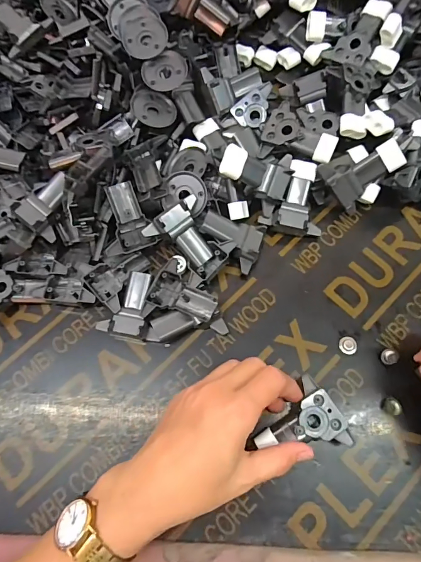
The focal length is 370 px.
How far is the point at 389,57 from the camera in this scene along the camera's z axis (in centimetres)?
35.4

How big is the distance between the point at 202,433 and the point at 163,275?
139mm

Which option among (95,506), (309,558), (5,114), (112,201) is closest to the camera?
(95,506)

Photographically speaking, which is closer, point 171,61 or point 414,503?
point 414,503

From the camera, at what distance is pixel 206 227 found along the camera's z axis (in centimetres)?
32.8

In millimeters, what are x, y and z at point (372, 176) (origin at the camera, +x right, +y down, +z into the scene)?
(144, -93, 330)

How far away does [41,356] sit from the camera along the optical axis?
32.5 cm

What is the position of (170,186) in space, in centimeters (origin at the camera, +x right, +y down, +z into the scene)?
(-3.7, -8.7, 34.2)

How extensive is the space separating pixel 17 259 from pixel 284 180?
250 mm

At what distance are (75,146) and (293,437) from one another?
30.6cm

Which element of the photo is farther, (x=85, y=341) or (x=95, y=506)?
(x=85, y=341)

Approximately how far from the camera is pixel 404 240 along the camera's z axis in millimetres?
346

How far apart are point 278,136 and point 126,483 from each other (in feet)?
0.997

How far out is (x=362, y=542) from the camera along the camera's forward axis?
26.9 cm

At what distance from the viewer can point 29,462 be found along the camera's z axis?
0.295 meters

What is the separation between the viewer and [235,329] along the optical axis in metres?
0.325

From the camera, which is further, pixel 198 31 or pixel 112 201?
pixel 198 31

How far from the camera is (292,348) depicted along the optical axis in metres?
0.318

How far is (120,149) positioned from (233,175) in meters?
0.125

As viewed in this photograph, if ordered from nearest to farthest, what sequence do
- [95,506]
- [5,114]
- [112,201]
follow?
[95,506] < [112,201] < [5,114]

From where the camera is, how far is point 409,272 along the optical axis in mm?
335

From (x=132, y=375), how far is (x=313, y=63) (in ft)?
1.183

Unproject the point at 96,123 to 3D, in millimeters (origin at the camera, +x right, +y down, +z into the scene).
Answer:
(-111, -154, 361)
